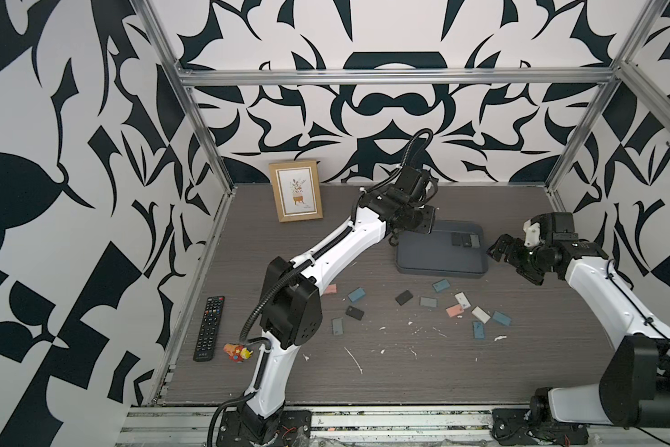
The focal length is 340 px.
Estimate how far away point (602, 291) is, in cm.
52.6
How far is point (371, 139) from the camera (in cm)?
112.5
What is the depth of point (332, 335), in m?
0.88
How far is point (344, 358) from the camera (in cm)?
86.0
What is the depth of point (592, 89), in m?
0.99
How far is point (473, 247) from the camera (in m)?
1.06
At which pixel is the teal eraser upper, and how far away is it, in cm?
(439, 285), 97.6 cm
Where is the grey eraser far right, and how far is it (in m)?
(497, 316), 0.918 m
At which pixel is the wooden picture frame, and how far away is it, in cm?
(297, 191), 108.0 cm
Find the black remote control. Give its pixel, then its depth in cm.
(214, 306), 92.1 cm
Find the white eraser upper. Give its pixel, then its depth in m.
(462, 299), 0.949 m
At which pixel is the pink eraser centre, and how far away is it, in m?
(456, 310), 0.922 m
